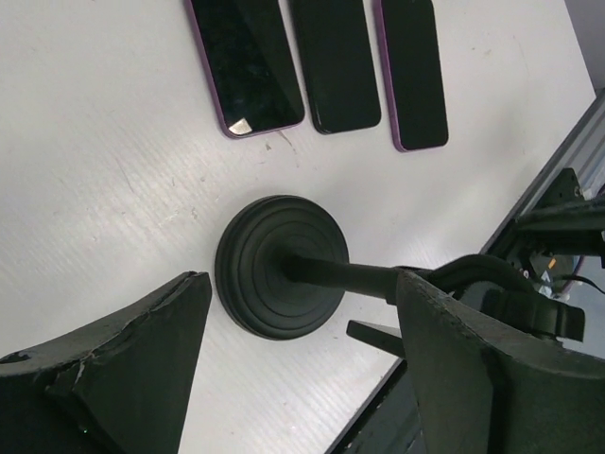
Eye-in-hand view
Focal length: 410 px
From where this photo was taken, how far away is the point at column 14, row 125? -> 9.3 inches.
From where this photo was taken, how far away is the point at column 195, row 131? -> 11.4 inches.
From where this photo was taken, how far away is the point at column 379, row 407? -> 15.0 inches.
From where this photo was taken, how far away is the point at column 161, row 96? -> 10.9 inches.
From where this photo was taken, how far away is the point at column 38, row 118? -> 9.5 inches.
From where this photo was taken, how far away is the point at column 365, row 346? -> 14.6 inches.
